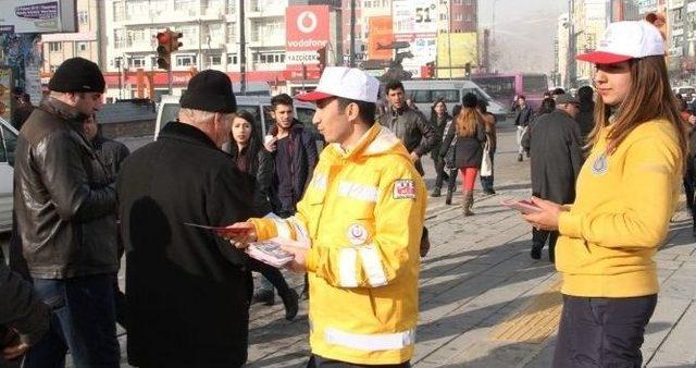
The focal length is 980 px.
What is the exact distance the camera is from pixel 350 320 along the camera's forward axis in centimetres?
321

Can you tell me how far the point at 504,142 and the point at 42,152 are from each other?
30805 mm

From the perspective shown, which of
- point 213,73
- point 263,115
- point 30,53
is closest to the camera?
point 213,73

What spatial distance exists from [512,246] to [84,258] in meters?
6.99

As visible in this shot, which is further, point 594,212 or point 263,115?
point 263,115

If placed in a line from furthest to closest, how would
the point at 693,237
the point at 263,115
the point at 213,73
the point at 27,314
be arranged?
the point at 263,115, the point at 693,237, the point at 213,73, the point at 27,314

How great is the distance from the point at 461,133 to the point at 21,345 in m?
10.9

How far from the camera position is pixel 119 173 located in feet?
12.2

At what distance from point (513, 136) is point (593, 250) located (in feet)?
117

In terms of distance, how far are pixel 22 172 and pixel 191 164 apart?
125 centimetres

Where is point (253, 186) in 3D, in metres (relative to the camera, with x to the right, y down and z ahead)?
(-0.35, 0.01, 3.61)

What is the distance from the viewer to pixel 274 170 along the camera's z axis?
7.84 metres

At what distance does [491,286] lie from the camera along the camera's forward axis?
842 centimetres

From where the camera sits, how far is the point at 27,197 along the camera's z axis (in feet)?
14.1

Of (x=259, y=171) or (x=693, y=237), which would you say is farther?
(x=693, y=237)

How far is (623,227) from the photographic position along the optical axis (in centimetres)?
308

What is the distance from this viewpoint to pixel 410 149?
35.1ft

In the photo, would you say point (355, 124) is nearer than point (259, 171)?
Yes

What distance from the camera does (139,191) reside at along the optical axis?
139 inches

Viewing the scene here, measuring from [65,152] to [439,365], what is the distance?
281 centimetres

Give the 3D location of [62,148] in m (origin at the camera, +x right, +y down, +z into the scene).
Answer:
(-1.22, -0.15, 4.18)

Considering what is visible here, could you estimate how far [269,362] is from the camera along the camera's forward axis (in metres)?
6.11

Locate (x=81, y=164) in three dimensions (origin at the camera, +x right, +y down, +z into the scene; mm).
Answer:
(-1158, -83, 4246)
